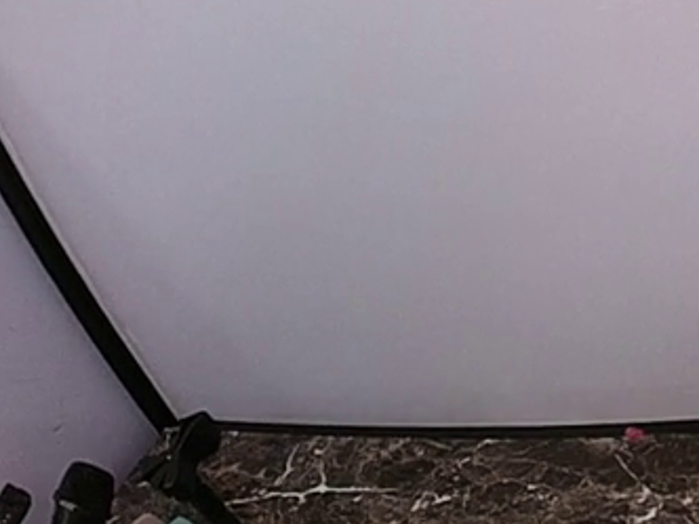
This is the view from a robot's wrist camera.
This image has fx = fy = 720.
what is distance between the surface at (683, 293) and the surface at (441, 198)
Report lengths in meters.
0.240 m.
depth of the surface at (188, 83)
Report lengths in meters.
0.719 m.
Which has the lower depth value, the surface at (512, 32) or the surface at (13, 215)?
The surface at (512, 32).
